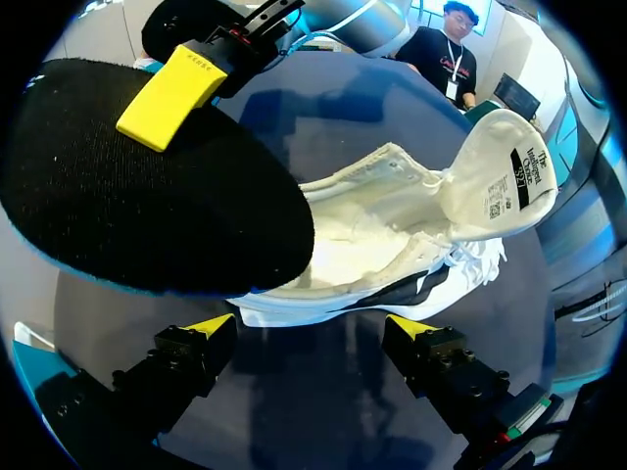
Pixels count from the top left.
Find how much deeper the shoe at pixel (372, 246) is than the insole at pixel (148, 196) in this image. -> Something like 13.9 cm.
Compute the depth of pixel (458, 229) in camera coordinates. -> Maybe 9.6 cm.
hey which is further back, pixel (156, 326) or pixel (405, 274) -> Pixel (156, 326) is farther.
